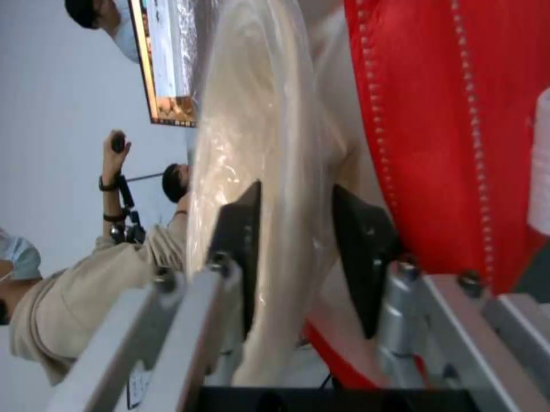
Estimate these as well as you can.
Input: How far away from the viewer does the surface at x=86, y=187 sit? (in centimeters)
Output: The depth is 290.4 cm.
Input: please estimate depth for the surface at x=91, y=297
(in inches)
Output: About 31.6 in.
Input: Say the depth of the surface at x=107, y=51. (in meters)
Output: The surface at x=107, y=51 sits about 3.384 m away.
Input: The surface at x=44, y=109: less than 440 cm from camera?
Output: Yes
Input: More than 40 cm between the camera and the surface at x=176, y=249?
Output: Yes
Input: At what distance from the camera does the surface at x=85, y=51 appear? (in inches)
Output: Depth: 130.5 in.
